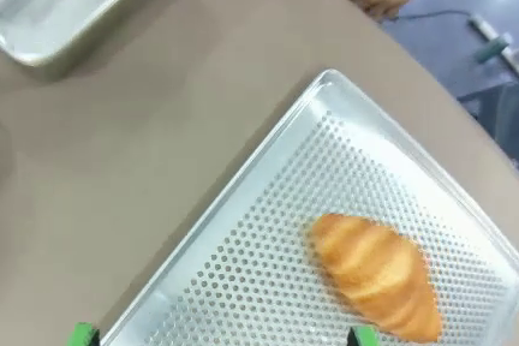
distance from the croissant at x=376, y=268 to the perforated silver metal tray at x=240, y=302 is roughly 105 mm
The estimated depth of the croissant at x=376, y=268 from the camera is 301 mm.
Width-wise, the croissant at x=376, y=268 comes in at 66 mm.
